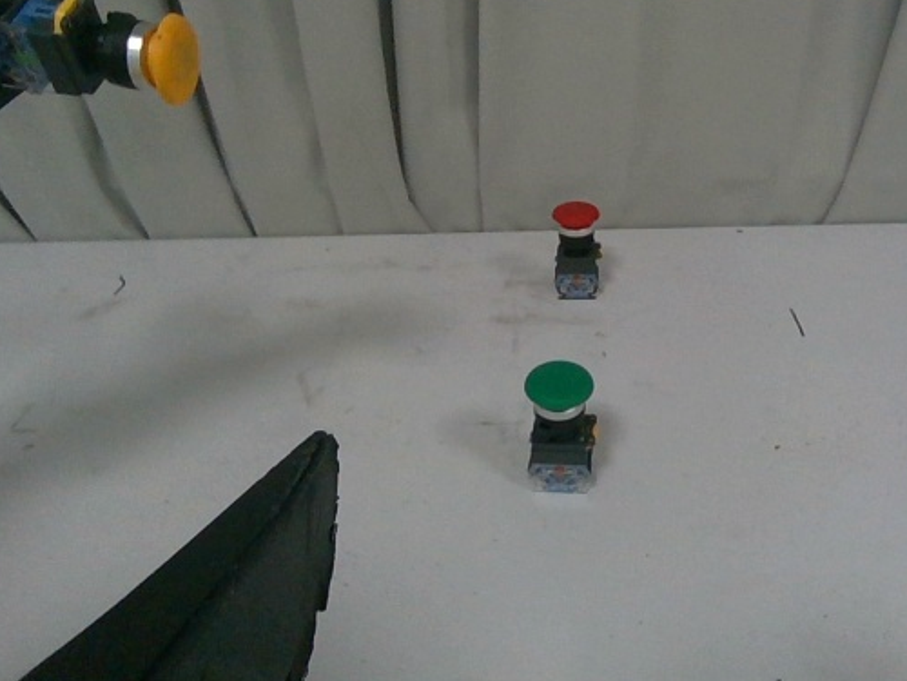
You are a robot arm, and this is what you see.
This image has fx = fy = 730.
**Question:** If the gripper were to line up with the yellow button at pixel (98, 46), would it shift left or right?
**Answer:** Left

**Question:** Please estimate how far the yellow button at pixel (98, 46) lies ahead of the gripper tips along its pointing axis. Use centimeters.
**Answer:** ~21.3 centimetres

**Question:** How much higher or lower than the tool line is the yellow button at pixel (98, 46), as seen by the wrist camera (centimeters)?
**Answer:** Up 0.5 centimetres

